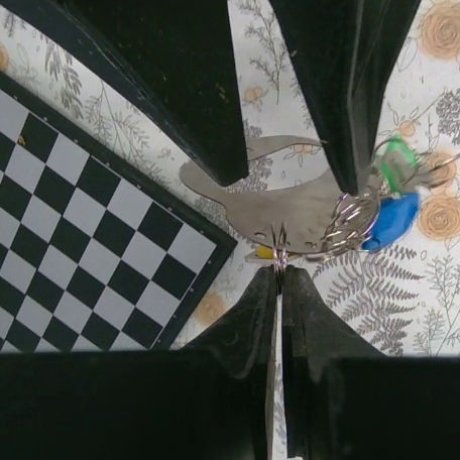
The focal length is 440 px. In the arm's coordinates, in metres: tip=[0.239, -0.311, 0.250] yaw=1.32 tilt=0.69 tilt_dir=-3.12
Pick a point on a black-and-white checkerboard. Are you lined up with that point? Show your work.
Black-and-white checkerboard: pixel (56, 258)
Where the gripper would land, going straight down: (348, 188)
Offset right in the picture ≈ -0.288 m
Offset up in the picture ≈ -0.078 m
Picture right, in the arm's axes = (cos(yaw), sin(yaw)) = (cos(1.32), sin(1.32)) = (0.248, 0.969)
Picture up, in the arm's axes = (-sin(yaw), cos(yaw)) = (-0.969, 0.248)
Move = offset right · picture right + offset up · picture up = -0.288 · (0.248, 0.969) + (-0.078) · (-0.969, 0.248) = (0.004, -0.298) m
Goal = tip + move = (0.239, -0.311) + (0.004, -0.298) = (0.243, -0.609) m
Distance to move = √(0.004² + (-0.298)²) = 0.298 m
Lined up (within 0.02 m)? 0.298 ≥ 0.02, so no
